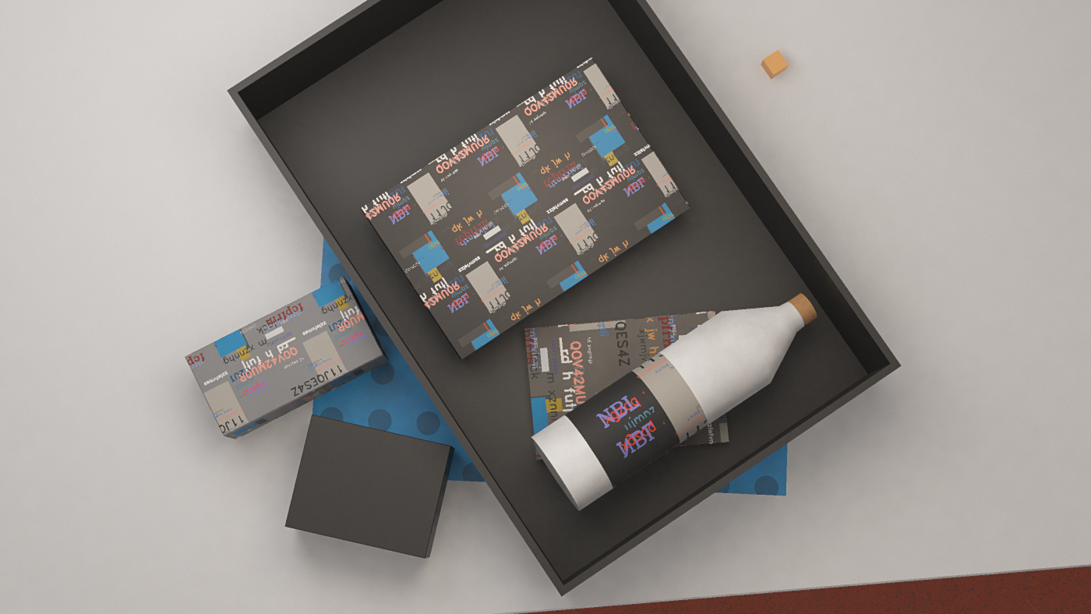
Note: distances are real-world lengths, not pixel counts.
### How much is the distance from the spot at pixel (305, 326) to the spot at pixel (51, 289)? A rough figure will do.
About 1 foot apart.

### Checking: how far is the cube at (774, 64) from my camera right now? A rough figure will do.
Approximately 6 feet.

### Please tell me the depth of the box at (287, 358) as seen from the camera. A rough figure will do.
It's 6 feet away.

